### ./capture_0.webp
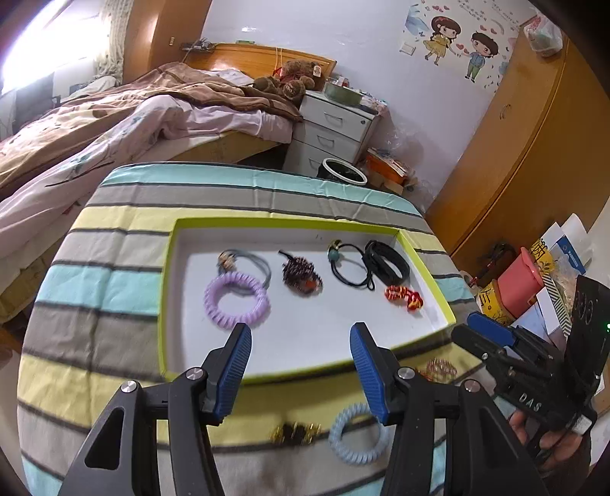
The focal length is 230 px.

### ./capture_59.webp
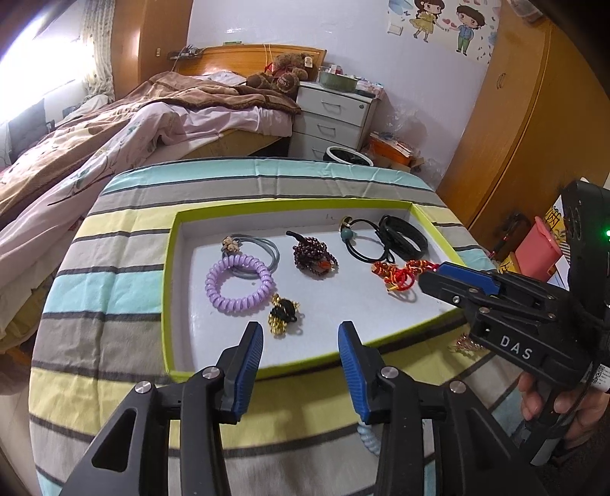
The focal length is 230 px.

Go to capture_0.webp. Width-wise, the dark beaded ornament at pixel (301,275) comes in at 31 mm.
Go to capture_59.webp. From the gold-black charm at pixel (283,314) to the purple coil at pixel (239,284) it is 50 mm.
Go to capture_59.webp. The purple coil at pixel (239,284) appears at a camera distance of 189 mm.
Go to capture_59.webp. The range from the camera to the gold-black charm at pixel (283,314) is 164 mm.
